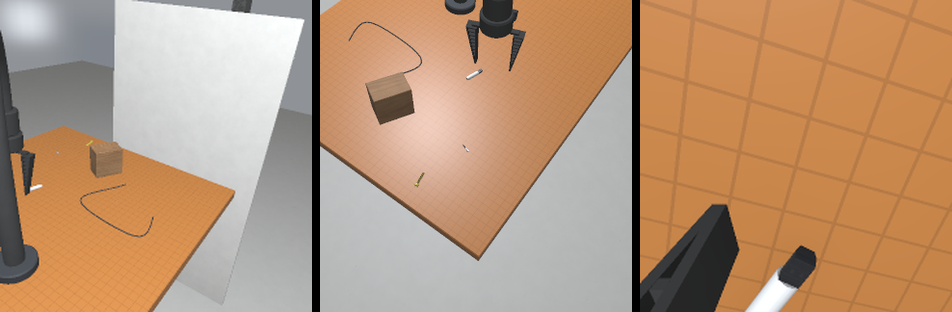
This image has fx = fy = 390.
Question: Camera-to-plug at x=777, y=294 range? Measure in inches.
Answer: 5.4

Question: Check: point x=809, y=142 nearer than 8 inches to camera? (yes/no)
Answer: yes

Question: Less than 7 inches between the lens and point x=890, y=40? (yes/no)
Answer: yes

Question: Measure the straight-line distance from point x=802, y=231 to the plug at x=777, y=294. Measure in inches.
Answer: 0.9

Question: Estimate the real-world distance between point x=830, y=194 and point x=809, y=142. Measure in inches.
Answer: 0.8

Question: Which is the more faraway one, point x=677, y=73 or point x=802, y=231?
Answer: point x=802, y=231

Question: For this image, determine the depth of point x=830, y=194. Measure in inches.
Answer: 4.9

